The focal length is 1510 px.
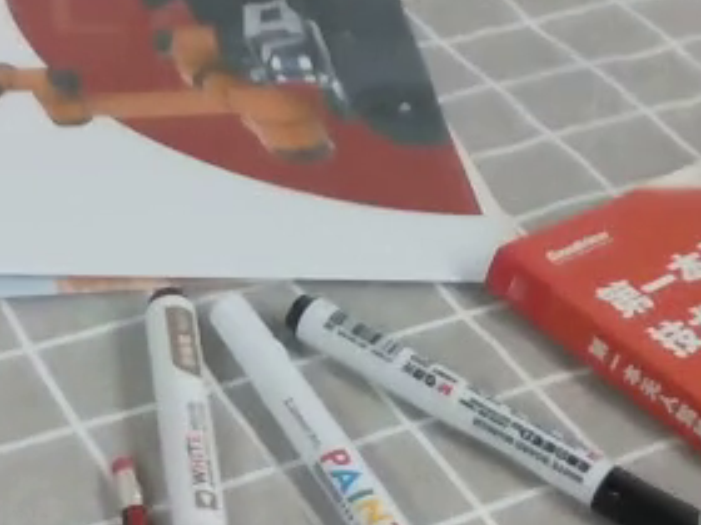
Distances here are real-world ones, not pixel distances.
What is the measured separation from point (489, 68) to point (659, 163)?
8.8 centimetres

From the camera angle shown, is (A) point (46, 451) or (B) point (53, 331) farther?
(B) point (53, 331)

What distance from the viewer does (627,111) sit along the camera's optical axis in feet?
2.171

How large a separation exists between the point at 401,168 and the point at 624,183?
3.50 inches

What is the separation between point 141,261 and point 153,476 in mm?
103

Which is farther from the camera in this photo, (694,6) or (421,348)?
(694,6)

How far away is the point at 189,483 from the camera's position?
0.421 meters

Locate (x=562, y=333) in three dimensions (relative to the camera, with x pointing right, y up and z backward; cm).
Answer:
(7.0, -2.4, -52.0)

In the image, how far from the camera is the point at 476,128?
0.631m

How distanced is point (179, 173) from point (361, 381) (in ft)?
0.410

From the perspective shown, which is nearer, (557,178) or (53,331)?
(53,331)

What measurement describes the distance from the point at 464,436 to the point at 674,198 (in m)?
0.153

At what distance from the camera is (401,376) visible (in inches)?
18.90

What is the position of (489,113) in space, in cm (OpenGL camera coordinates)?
(5.6, 6.1, -64.2)

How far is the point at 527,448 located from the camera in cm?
46.3

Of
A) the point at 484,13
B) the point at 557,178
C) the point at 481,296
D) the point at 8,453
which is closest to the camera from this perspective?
the point at 8,453

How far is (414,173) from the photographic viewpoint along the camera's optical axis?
593mm

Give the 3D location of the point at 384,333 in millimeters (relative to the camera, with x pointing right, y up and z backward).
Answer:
(11, -24, -515)

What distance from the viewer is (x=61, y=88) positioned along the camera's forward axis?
1.977ft

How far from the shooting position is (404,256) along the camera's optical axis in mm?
549

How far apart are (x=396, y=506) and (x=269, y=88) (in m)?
0.246

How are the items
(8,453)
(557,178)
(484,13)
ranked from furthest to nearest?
(484,13)
(557,178)
(8,453)

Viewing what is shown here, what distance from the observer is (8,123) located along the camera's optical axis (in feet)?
1.892
